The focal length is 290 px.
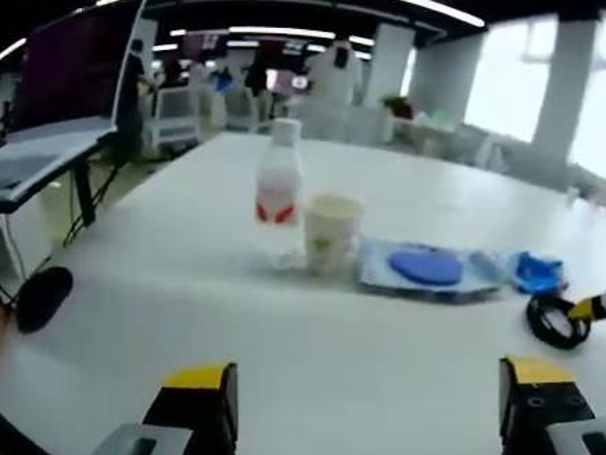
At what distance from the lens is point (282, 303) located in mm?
312

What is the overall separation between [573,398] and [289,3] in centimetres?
590.3

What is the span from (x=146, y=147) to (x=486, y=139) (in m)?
3.816

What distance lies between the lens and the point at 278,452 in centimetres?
16.4

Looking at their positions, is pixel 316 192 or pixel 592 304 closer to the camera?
pixel 592 304

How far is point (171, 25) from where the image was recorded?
14.523 ft

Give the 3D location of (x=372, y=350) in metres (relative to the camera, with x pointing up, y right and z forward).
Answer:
(-0.117, 0.063, 0.258)

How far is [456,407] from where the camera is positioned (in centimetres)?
19.4

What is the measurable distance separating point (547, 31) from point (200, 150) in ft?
13.013

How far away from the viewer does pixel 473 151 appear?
9.229ft

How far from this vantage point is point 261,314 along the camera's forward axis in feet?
0.969

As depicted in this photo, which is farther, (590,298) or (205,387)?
(590,298)

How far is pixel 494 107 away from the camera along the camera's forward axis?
320.4 cm

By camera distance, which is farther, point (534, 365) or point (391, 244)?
point (391, 244)

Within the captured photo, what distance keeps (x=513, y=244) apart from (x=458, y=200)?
24.0 cm

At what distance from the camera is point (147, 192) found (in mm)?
553

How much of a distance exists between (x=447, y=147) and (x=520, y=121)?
41.63 inches

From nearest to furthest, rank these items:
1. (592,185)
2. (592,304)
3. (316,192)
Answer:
(592,304)
(316,192)
(592,185)

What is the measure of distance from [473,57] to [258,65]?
3534 millimetres

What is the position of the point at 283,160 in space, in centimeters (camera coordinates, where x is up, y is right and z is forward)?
(7.2, -2.2, 31.3)

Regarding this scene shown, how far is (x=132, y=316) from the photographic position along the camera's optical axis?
0.265 metres

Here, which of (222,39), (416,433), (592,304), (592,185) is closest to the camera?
(416,433)

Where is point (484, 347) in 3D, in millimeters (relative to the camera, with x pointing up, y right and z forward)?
(-132, 192, 256)
